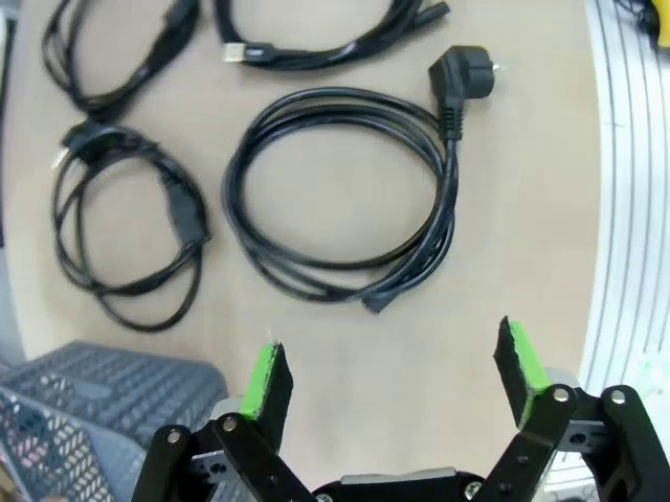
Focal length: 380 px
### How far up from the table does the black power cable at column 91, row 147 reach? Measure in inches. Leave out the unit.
1.5

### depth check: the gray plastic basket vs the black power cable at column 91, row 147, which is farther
black power cable

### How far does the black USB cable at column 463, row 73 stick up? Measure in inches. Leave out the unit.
1.4

